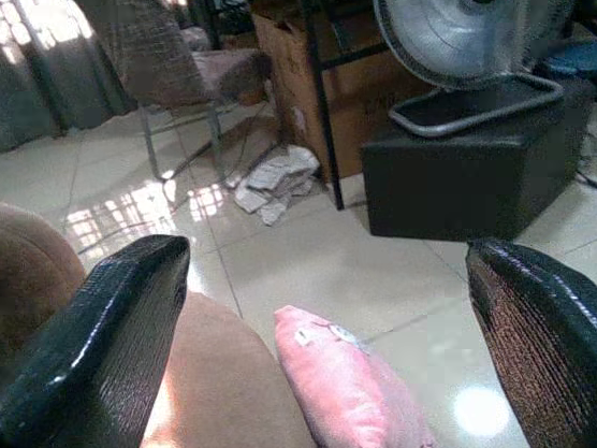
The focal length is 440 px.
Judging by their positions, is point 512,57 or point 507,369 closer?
point 507,369

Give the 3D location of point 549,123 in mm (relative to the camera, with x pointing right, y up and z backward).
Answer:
(573, 231, -998)

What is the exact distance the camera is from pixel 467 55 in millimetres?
980

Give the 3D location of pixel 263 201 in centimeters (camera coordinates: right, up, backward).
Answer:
(-11.8, 7.5, -147.2)

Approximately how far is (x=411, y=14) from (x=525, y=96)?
36.7cm

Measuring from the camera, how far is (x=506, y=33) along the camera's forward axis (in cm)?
97.0

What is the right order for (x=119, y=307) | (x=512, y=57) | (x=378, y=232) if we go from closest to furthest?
(x=119, y=307), (x=512, y=57), (x=378, y=232)

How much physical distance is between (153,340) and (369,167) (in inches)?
41.86

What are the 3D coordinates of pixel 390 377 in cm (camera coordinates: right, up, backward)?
(13.8, -23.2, -66.7)

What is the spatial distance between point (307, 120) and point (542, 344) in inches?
55.30

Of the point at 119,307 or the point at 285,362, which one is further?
the point at 285,362

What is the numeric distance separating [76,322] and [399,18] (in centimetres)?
103.3

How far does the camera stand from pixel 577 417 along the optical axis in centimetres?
6.6

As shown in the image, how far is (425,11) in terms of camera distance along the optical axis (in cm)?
94.6

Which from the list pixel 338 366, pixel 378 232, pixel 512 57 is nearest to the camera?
pixel 338 366

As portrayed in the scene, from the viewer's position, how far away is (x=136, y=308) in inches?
2.83

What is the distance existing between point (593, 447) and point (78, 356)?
0.243 feet

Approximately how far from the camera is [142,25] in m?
1.273

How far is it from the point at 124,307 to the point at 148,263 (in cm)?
1.3

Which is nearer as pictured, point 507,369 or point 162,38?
point 507,369

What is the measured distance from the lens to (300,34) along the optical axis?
1262 mm

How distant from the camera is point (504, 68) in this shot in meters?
1.011

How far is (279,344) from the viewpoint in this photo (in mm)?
644
